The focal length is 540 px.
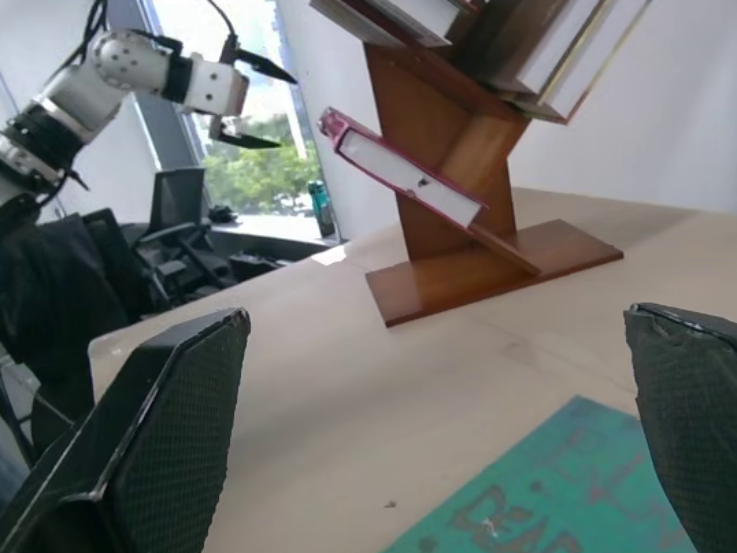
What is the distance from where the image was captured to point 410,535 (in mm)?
298

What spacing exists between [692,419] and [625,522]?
0.23m

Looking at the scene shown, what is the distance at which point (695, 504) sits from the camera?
0.244ft

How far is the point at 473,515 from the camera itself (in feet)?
0.98

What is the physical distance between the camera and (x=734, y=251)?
0.54 m

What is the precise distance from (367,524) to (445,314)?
0.911 ft

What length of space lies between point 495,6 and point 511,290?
0.31 m

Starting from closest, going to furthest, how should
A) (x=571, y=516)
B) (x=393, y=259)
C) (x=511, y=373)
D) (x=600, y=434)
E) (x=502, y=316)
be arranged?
(x=571, y=516), (x=600, y=434), (x=511, y=373), (x=502, y=316), (x=393, y=259)

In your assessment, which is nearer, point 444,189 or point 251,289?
point 444,189

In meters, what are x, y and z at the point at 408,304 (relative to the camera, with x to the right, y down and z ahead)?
(0.047, 0.032, 0.614)

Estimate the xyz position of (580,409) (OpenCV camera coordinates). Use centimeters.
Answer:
(14.1, 8.9, 35.1)

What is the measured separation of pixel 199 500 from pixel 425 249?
66.3 cm

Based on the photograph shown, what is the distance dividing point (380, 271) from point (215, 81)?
1.057ft

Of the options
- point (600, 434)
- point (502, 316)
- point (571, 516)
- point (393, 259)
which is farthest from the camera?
point (393, 259)

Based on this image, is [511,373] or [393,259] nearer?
[511,373]

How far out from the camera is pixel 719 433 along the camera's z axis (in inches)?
2.73

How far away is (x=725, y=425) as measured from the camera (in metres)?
0.07

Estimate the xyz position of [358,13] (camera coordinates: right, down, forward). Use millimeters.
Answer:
(-9, -238, 478)

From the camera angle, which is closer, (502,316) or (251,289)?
(502,316)

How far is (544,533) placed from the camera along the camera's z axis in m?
0.28

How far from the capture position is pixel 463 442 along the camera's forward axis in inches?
15.40

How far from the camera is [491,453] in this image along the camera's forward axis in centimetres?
37.5

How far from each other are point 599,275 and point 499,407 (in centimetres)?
23.5
